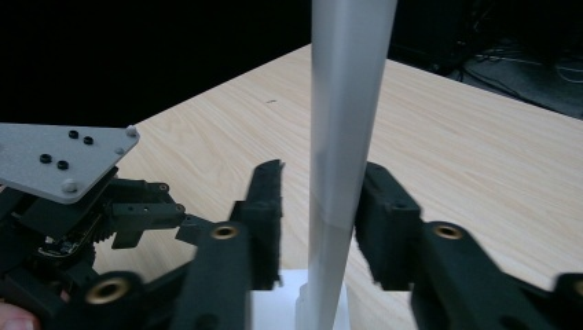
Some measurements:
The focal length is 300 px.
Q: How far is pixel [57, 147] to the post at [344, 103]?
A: 15.6 centimetres
